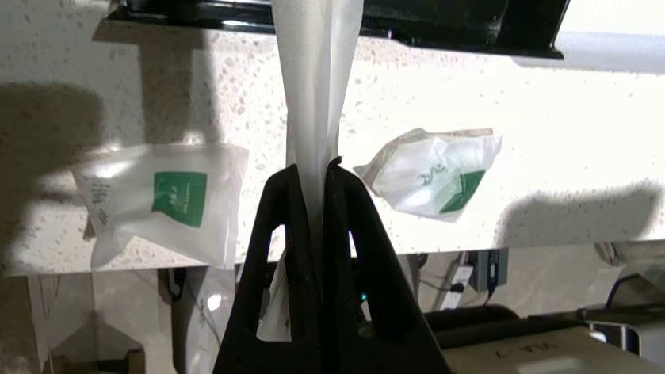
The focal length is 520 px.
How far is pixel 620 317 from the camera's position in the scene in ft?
1.779

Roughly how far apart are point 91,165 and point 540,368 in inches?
15.50

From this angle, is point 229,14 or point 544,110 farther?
point 544,110

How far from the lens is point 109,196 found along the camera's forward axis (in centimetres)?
25.4

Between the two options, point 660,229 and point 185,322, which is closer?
point 660,229

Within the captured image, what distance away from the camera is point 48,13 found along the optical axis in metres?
0.228

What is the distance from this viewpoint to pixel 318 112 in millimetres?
119

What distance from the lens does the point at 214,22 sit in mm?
222

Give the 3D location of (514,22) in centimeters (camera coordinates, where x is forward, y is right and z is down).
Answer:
(28.9, 9.5, -8.7)

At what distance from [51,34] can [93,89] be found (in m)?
0.031

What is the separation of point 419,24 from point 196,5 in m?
0.116

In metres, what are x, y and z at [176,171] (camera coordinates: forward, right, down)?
(0.261, -0.081, -0.008)

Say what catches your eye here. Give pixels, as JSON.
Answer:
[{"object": "green band", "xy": [180, 197]}]

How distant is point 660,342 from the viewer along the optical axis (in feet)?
1.737

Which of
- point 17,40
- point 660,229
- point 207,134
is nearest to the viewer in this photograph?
point 17,40

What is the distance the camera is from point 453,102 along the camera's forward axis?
1.058 ft

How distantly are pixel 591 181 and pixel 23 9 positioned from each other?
36.9 cm

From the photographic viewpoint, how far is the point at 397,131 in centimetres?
31.8
